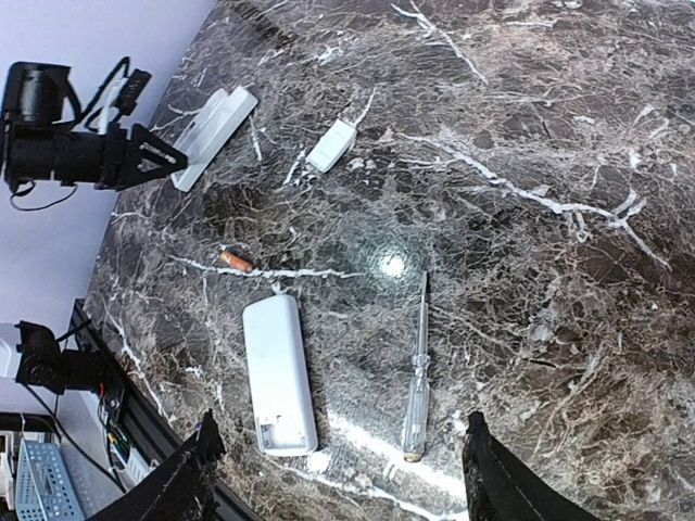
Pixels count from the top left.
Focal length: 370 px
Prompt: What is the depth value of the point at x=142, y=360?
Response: 427 millimeters

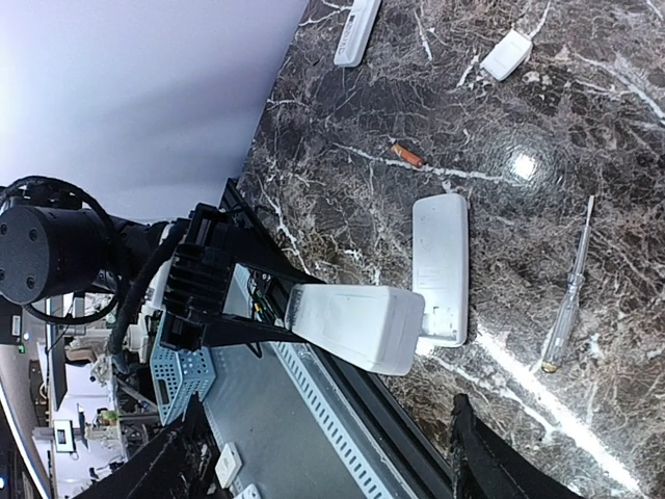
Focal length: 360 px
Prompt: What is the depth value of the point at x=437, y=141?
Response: 326 millimeters

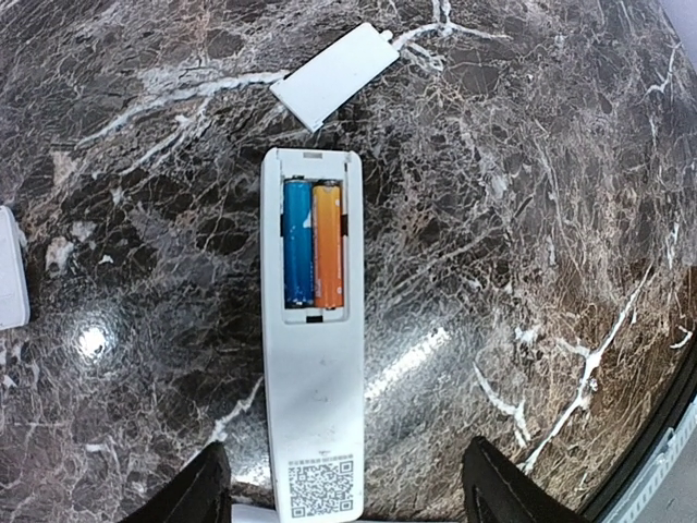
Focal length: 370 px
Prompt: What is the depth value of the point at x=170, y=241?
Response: 133 millimeters

